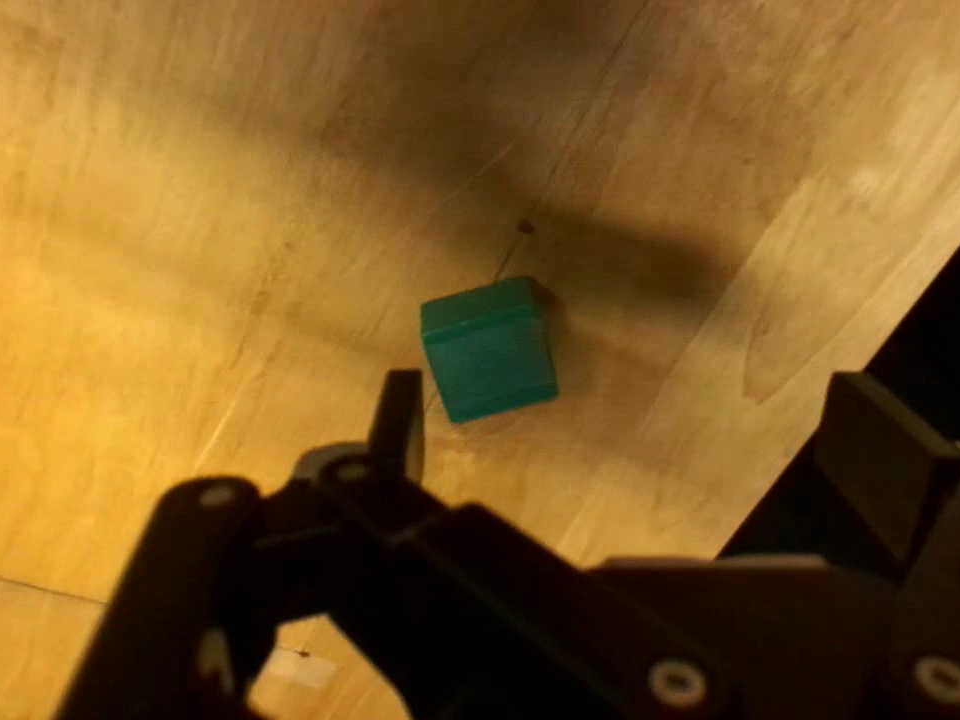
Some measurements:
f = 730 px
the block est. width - 4 centimeters.
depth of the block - 25 centimeters.
